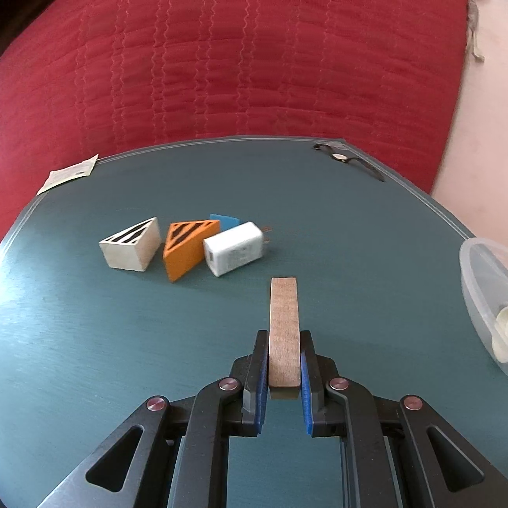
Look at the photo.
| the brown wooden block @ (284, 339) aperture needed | 14 millimetres |
